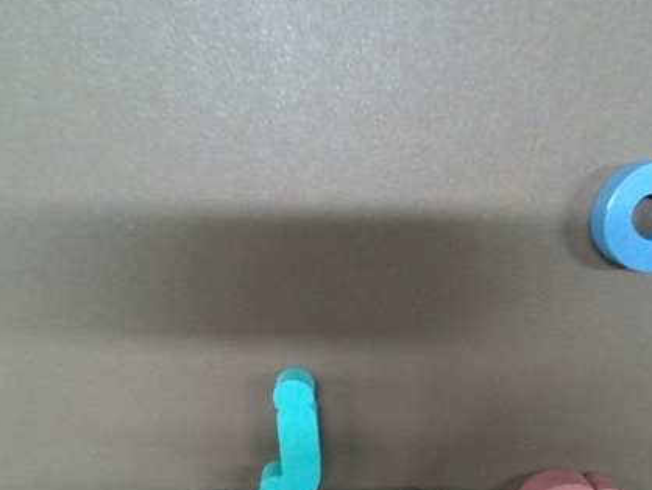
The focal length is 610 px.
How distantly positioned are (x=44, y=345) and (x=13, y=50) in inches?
2.59

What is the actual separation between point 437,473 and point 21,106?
130mm

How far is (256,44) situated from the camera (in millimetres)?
135

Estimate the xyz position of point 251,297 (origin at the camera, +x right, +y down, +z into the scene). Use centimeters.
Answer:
(-1.7, 1.2, 14.3)

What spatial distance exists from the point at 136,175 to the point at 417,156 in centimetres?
6.3

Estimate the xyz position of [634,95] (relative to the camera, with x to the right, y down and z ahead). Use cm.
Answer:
(7.0, -3.4, 13.7)

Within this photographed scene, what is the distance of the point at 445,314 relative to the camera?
0.471ft

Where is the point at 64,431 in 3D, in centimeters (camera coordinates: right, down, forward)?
(-6.4, 4.6, 14.7)

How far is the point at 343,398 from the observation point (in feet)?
0.48

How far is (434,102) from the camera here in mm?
137

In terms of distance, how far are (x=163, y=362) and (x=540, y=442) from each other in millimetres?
97

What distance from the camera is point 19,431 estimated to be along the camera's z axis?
0.483 feet

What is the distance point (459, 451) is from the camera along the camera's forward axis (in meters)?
0.15

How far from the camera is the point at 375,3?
0.13 metres

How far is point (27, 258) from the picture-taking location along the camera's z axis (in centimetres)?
14.1

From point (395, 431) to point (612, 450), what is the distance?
0.188 feet

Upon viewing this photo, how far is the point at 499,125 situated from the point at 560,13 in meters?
0.03

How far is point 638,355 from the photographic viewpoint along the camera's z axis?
0.14m
